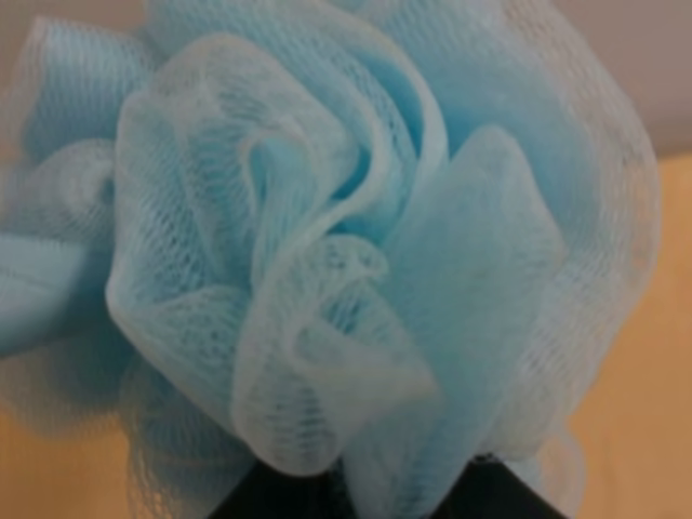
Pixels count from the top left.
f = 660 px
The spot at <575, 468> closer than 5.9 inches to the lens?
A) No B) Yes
A

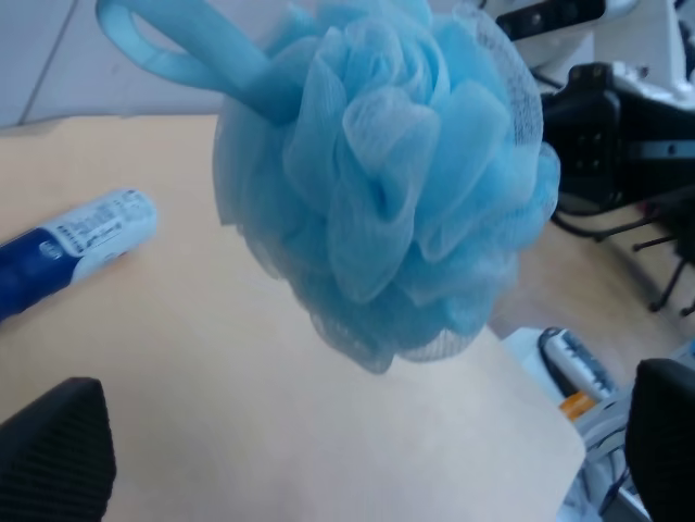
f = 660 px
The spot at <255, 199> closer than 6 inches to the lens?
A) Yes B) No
B

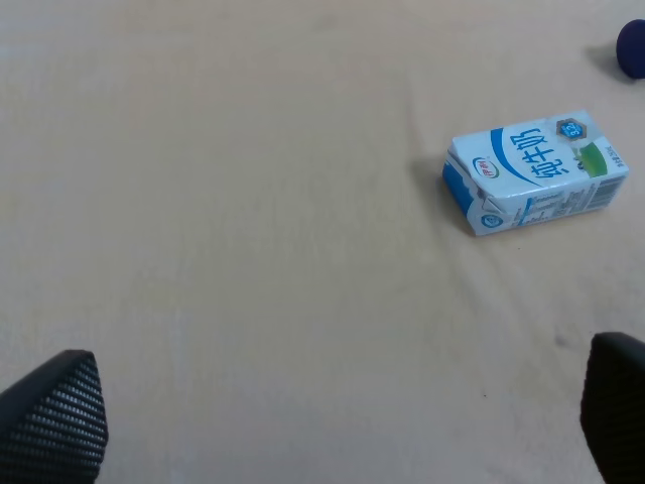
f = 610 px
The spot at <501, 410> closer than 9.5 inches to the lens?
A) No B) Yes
A

